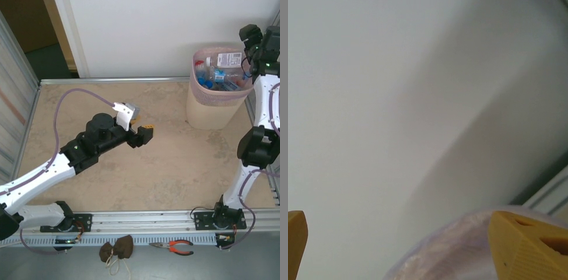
Input: Is 0.14 meters more than the distance from the fingertips to the bin at [459, 250]? Reply YES or NO.
Output: YES
Input: How far do the fingertips need to slide left or right to match up with the grey strip at [560, 175] in m? Reply in plain English.
Output: Something like 0.295 meters right.
Input: How far forward must the end effector still travel before its fingertips come level with the grey strip at [560, 175] in m? Reply in plain English.
Output: I'd say 0.274 meters.
